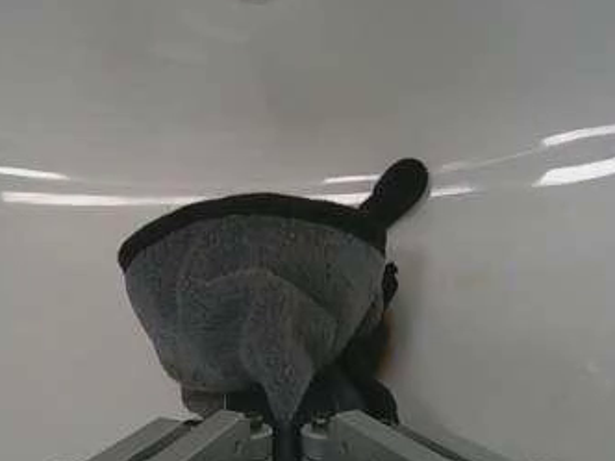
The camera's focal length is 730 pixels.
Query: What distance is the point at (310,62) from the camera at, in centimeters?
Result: Close to 26.1 centimeters.
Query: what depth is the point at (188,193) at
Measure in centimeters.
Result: Around 29.5 centimeters.
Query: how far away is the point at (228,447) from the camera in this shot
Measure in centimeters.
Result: 14.6 centimeters, roughly.
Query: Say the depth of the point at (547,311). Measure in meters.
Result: Its depth is about 0.241 meters.
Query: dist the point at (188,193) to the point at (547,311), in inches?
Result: I get 5.7 inches.
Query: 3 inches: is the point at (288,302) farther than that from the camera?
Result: Yep
